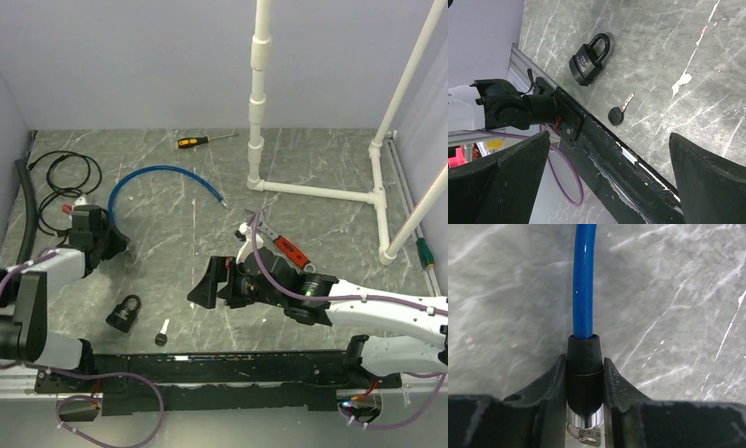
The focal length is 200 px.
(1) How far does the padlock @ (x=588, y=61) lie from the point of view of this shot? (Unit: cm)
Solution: 33 centimetres.
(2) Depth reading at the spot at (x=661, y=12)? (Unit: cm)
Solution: 25 centimetres.
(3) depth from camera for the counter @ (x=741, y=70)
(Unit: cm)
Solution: 19 centimetres.
